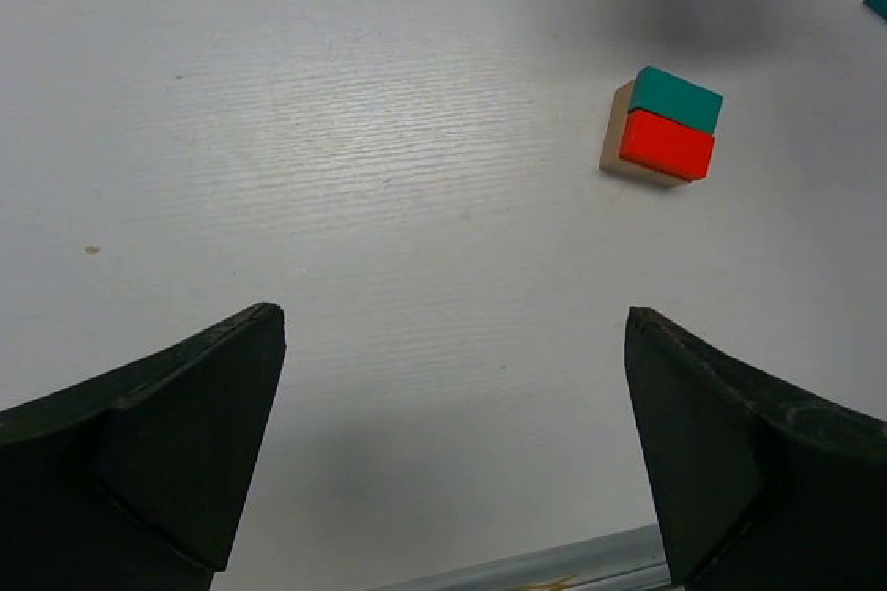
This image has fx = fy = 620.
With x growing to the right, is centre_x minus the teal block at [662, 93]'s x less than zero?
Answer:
yes
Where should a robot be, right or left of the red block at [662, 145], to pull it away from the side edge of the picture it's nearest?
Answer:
left
